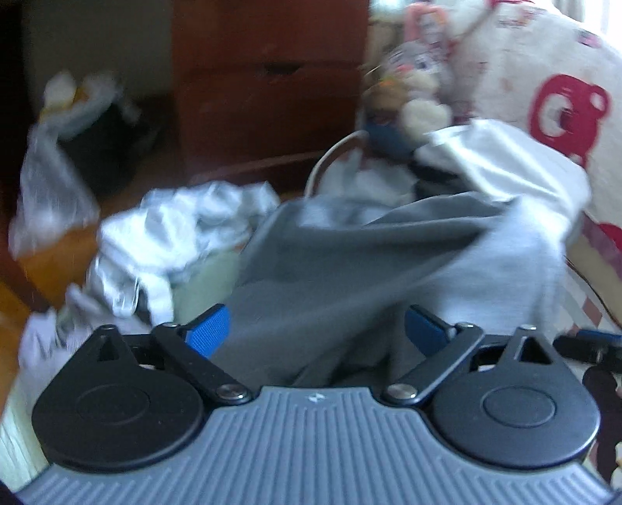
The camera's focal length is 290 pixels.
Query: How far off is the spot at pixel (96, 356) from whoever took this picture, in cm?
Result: approximately 7 cm
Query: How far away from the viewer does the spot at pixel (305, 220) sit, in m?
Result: approximately 0.32 m
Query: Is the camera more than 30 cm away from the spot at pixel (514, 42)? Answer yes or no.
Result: yes
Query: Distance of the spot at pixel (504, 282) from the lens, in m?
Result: approximately 0.15 m
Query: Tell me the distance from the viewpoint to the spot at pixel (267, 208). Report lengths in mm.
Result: approximately 511 mm
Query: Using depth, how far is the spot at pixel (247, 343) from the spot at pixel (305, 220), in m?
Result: approximately 0.15 m
